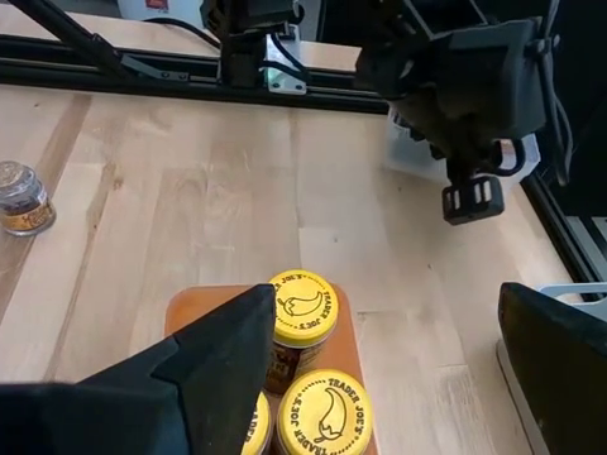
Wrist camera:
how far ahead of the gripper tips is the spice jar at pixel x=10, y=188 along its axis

roughly 219mm

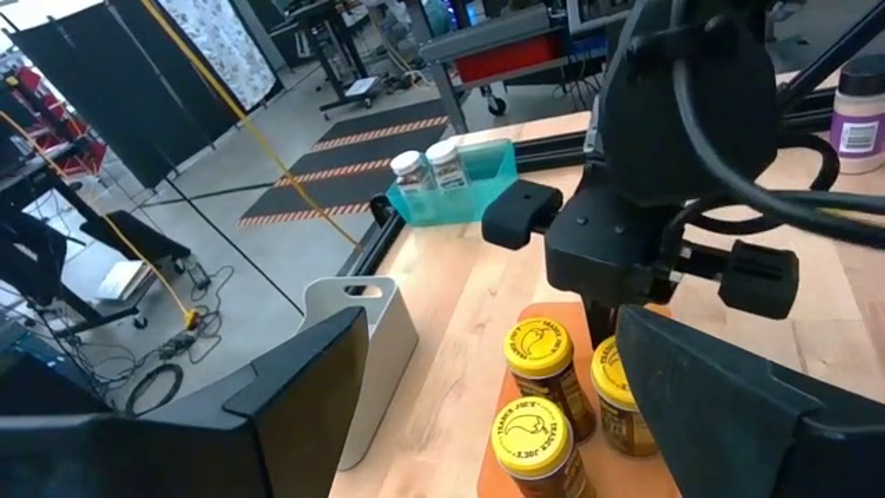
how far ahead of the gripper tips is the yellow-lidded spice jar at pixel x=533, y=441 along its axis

roughly 118mm

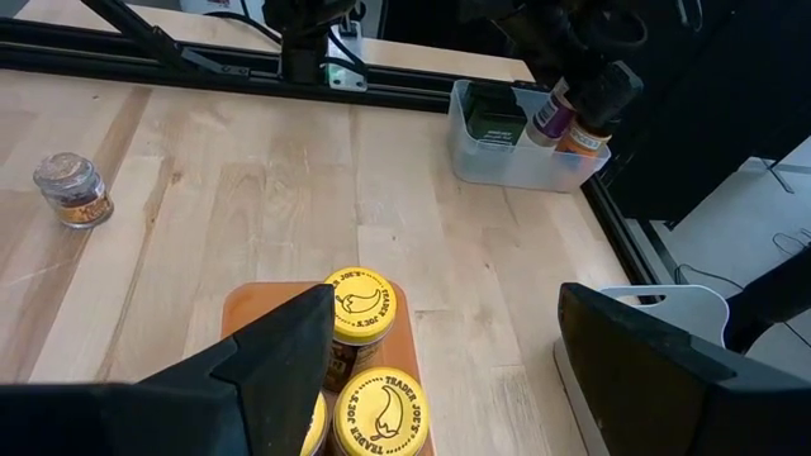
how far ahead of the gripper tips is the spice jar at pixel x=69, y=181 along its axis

roughly 221mm

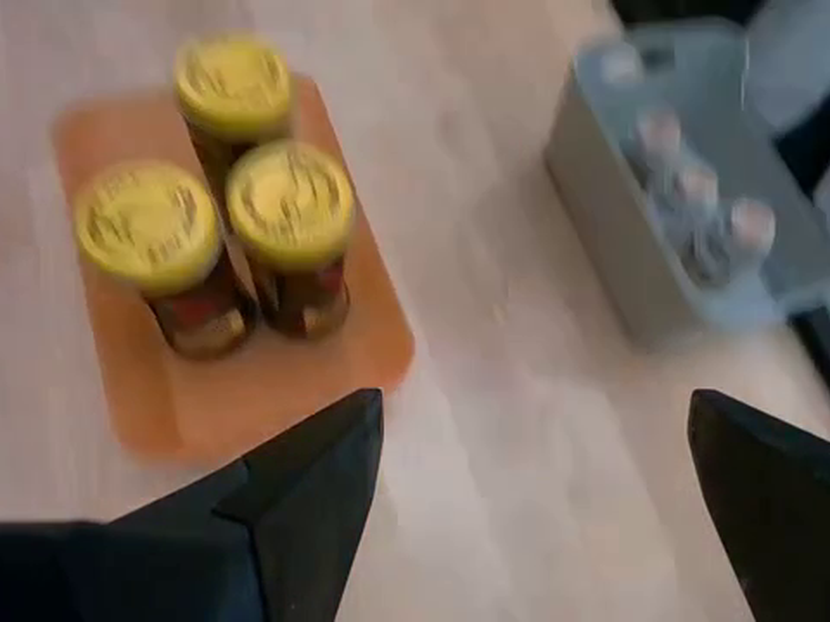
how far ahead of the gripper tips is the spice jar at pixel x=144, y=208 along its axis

roughly 114mm

